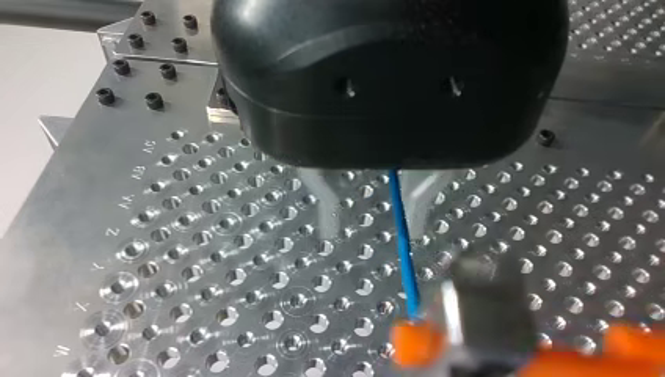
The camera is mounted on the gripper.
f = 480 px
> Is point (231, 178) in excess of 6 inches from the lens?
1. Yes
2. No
1.
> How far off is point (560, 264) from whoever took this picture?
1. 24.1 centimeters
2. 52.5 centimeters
1.
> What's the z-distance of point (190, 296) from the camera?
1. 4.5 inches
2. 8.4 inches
2.
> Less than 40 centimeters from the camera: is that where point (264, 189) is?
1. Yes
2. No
1.
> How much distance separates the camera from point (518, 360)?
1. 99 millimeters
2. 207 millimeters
2.
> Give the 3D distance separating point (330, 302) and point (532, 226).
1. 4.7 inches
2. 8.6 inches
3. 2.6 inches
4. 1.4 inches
1.
